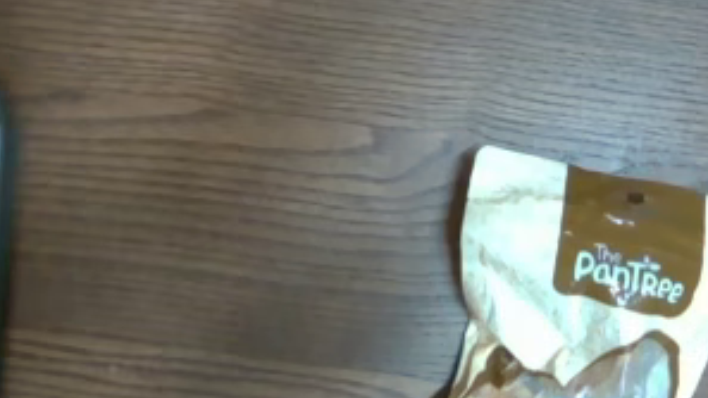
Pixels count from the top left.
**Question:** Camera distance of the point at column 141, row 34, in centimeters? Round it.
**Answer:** 40 centimeters

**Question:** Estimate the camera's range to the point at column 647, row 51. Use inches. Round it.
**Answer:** 15 inches

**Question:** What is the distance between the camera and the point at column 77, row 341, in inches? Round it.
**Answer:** 16 inches

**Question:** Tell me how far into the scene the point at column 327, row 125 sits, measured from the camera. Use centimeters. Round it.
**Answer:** 40 centimeters

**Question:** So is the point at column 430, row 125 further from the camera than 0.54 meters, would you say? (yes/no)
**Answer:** no

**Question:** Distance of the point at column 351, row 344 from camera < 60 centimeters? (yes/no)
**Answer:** yes

